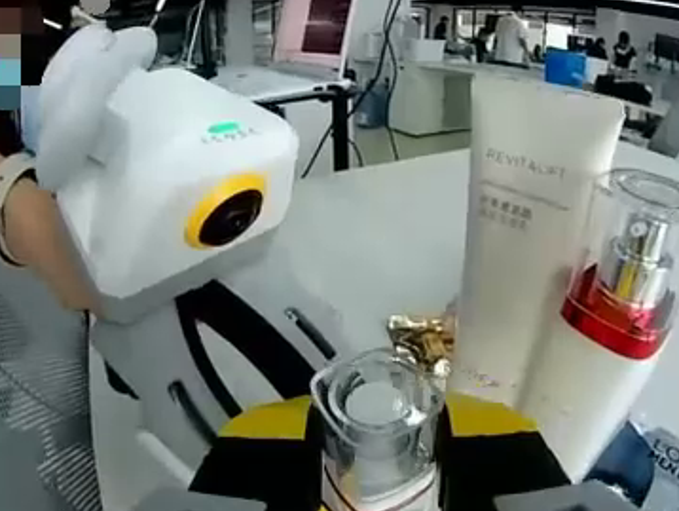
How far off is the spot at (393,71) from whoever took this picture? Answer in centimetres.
About 359.5 centimetres
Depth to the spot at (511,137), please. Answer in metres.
About 0.127 metres
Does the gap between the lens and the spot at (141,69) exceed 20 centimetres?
No
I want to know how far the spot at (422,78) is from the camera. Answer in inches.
About 132.1 inches
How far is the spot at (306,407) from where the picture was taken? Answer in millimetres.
About 102 millimetres
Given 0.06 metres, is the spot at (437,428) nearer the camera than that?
No
